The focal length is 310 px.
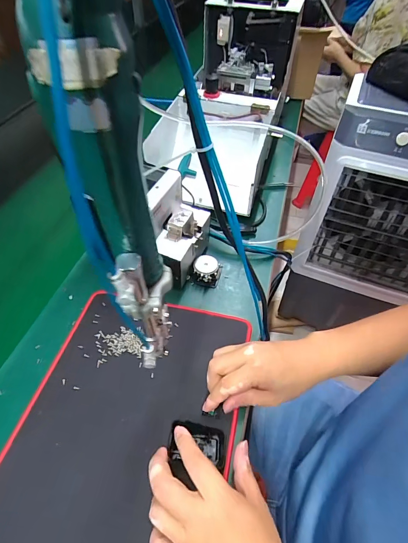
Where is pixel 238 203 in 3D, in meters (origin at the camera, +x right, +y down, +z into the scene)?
(0.098, -0.195, 0.890)

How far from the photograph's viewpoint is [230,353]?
39.7cm

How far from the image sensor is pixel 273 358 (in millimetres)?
370

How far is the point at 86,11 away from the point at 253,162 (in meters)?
0.690

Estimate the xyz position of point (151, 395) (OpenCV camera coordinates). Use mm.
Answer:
(-75, 175, 438)

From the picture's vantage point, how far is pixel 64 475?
0.367 meters

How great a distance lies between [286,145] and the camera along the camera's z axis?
87.3cm

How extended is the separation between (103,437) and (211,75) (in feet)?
2.324

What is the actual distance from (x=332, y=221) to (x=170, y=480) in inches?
29.49

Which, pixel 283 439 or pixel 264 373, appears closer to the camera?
pixel 264 373

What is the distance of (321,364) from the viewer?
37.9 centimetres

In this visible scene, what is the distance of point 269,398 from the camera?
38.2cm

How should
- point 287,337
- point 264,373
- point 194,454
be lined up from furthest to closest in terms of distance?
point 287,337 > point 264,373 > point 194,454

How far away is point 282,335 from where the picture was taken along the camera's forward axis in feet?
4.135

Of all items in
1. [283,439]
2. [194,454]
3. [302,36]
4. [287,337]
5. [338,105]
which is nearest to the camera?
[194,454]

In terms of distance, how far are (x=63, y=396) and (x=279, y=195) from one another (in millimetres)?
577

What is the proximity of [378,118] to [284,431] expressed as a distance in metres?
0.646

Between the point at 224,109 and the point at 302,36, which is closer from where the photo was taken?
the point at 224,109

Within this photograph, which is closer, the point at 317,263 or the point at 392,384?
the point at 392,384

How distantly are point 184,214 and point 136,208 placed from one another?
0.304m

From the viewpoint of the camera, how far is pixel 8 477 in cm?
35.4

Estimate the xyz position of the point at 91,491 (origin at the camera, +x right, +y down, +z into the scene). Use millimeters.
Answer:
(-131, 255, 360)

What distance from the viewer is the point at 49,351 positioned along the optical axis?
466mm
